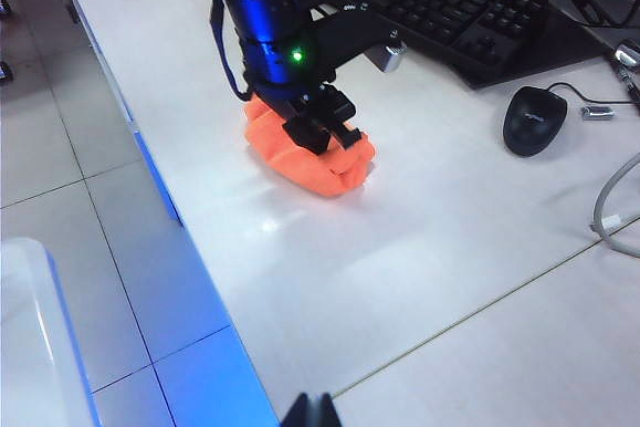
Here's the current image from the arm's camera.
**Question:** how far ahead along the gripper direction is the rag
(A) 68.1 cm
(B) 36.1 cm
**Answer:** (B) 36.1 cm

